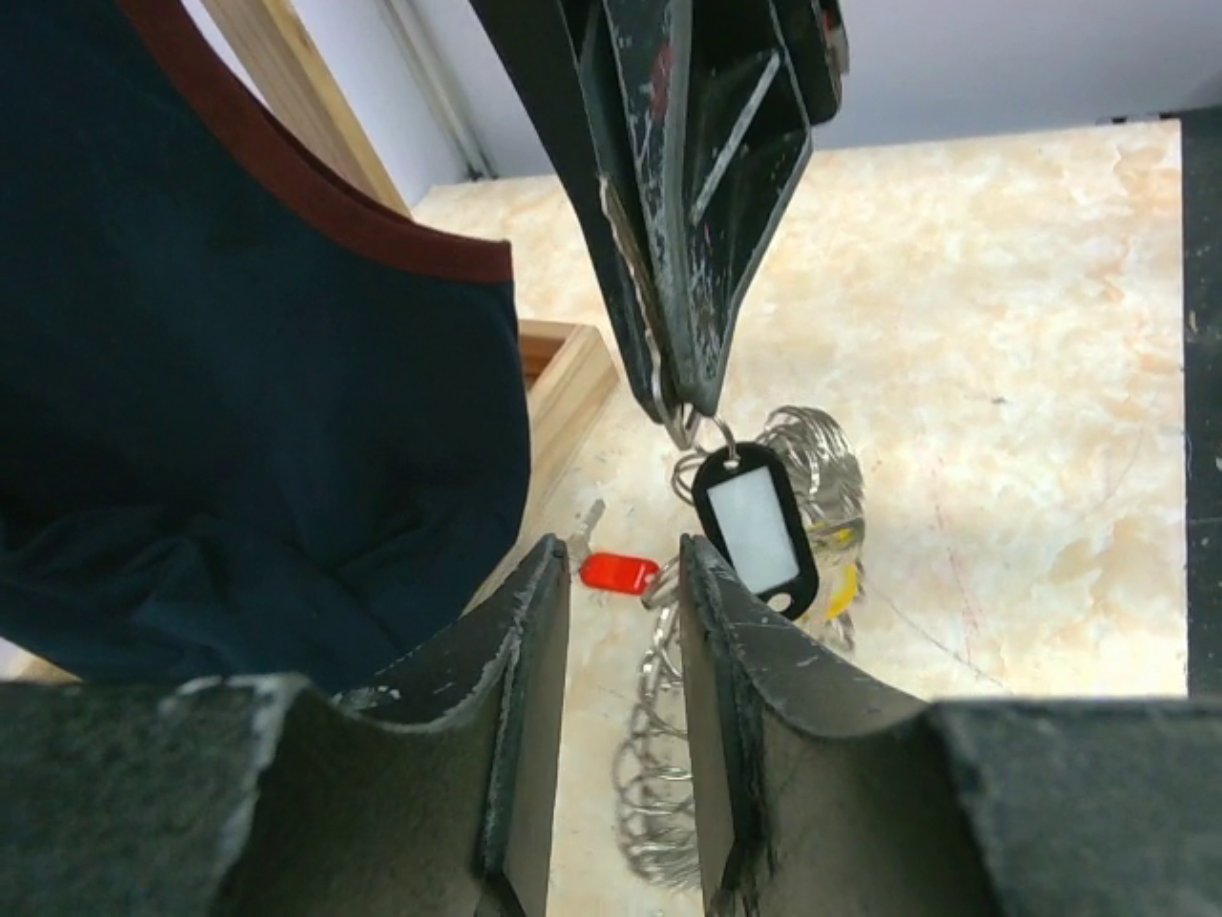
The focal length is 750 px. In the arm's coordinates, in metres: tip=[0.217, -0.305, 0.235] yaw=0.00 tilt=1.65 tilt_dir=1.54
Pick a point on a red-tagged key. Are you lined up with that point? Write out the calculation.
Red-tagged key: pixel (604, 572)
Where the gripper would land if lowered straight down: (823, 874)
Offset right in the picture: about -0.092 m
Offset up in the picture: about 0.160 m
Picture right, in the arm's axes = (cos(yaw), sin(yaw)) = (cos(0.00), sin(0.00)) = (1.000, 0.000)
Picture up, in the arm's axes = (-sin(yaw), cos(yaw)) = (0.000, 1.000)
Move = offset right * picture right + offset up * picture up = -0.092 * (1.000, 0.000) + 0.160 * (0.000, 1.000) = (-0.092, 0.160) m
New position = tip + move = (0.217, -0.305) + (-0.092, 0.160) = (0.125, -0.145) m
Distance to move = sqrt((-0.092)^2 + 0.160^2) = 0.185 m
Lined up (within 0.02 m)? 0.185 >= 0.02, so no
